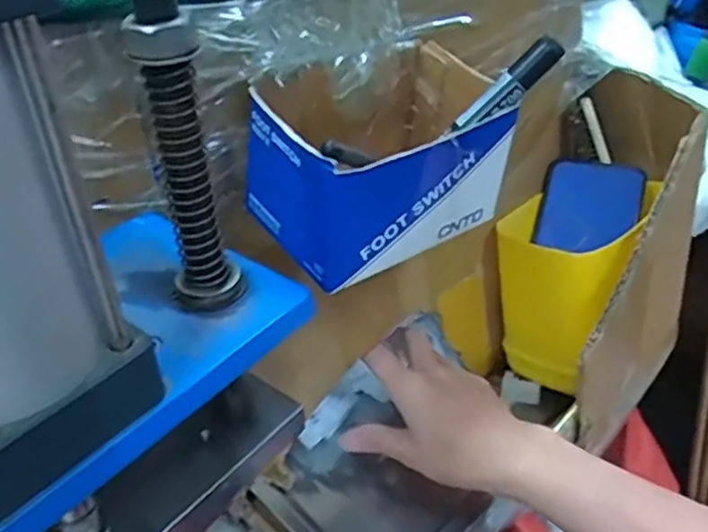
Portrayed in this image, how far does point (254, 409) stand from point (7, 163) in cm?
20.6

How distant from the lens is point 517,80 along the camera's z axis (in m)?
0.324

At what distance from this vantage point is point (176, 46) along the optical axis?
0.233 meters

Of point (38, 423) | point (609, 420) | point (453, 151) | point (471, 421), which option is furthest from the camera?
point (609, 420)

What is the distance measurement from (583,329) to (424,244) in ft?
0.646

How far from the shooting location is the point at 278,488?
1.528ft

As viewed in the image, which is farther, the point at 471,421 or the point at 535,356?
the point at 535,356

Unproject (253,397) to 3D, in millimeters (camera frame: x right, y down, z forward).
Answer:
(-54, 71, 358)

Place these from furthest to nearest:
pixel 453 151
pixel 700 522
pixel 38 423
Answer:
1. pixel 700 522
2. pixel 453 151
3. pixel 38 423

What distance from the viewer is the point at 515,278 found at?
0.504 meters

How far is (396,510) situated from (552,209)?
0.274 m

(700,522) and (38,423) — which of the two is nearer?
(38,423)

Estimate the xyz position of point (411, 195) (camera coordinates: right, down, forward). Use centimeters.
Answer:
(2.7, -3.4, 32.0)

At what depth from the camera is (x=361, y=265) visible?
0.327 meters

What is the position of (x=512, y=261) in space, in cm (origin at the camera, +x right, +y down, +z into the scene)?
(11.9, -0.4, 49.8)

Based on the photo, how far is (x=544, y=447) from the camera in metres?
0.404

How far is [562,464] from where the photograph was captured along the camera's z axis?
39.4 cm

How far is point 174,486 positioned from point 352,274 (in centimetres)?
13.3

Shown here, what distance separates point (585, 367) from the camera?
0.449 metres

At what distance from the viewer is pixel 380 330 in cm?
47.8

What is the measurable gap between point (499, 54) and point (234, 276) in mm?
277

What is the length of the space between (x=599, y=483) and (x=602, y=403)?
0.095 meters
